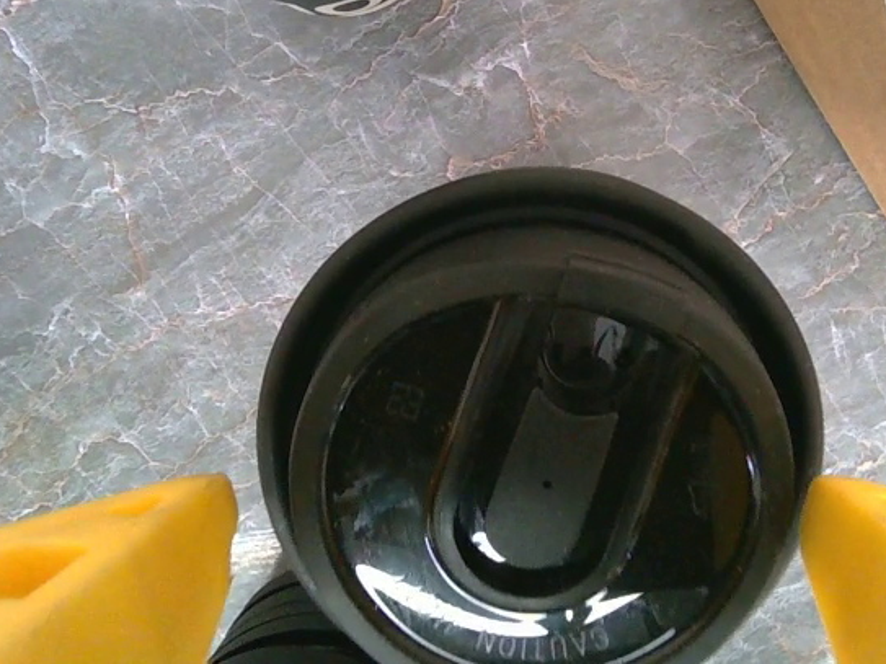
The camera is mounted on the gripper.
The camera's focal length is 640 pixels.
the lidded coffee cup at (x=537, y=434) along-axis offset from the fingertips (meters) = 0.006
